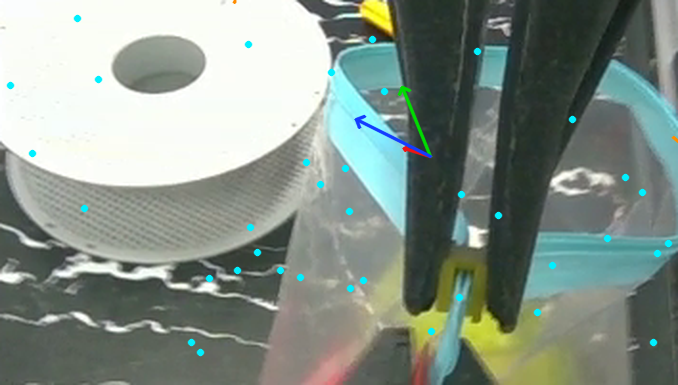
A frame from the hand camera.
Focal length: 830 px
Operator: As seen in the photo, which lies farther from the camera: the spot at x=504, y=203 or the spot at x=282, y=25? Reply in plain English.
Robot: Between the spot at x=504, y=203 and the spot at x=282, y=25, the greater distance from the camera belongs to the spot at x=282, y=25.
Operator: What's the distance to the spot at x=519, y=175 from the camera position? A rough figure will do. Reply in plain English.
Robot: The scene depth at the spot at x=519, y=175 is 12 cm.
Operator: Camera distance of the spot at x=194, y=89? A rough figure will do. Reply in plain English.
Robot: From the viewpoint of this photo, the spot at x=194, y=89 is 49 cm away.
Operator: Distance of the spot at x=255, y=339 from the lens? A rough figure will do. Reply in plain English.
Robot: The spot at x=255, y=339 has a depth from the camera of 45 cm.
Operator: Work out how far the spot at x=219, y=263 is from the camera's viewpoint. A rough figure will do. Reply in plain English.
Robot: In this image, the depth of the spot at x=219, y=263 is roughly 49 cm.
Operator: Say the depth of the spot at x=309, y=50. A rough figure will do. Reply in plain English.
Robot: The spot at x=309, y=50 has a depth from the camera of 51 cm.
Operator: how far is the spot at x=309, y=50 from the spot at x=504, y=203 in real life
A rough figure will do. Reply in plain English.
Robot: A straight line from the spot at x=504, y=203 to the spot at x=309, y=50 would be 41 cm long.
